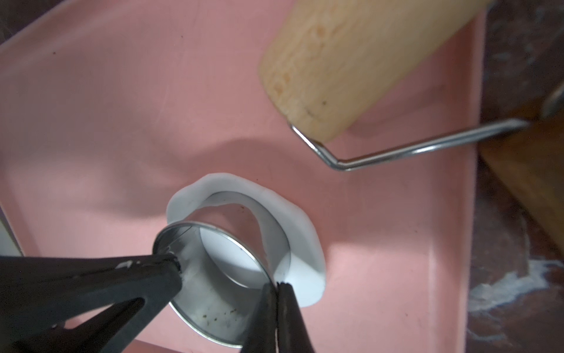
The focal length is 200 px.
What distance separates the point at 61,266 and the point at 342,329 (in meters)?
0.149

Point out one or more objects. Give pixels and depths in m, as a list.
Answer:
- cutter [210, 299]: 0.120 m

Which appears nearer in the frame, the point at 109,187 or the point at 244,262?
the point at 244,262

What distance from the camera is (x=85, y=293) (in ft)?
0.249

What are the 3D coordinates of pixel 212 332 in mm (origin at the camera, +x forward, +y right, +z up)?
(109, -35, -79)

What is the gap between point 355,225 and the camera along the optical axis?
105 millimetres

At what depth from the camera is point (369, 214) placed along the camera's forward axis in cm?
10.1

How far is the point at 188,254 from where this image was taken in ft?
0.394

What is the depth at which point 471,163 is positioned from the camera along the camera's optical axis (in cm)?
7.5

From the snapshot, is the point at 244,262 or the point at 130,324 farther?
the point at 244,262

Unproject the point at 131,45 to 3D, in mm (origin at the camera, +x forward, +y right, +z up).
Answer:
(120, -87, 75)

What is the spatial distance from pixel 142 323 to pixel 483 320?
16.8cm

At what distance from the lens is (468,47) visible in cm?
7.0

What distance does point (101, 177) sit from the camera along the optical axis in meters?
0.159

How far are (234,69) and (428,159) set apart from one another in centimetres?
10.1

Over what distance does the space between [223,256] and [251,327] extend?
0.066 metres

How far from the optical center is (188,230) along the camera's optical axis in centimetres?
11.9
